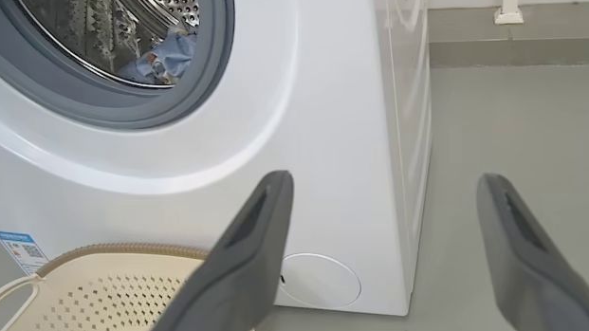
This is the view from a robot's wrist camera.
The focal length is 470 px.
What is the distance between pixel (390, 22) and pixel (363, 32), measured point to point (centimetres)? It's about 5.0 cm.
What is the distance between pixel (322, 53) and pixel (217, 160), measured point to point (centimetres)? It's about 18.6 cm.
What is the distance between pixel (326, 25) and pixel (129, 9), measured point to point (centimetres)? It's about 48.9 cm.
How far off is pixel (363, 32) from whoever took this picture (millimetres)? Close to 350 mm.
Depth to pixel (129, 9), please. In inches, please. Pixel (129, 9) sits about 29.0 in away.
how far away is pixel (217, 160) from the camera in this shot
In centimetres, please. It's 50.4 cm away.
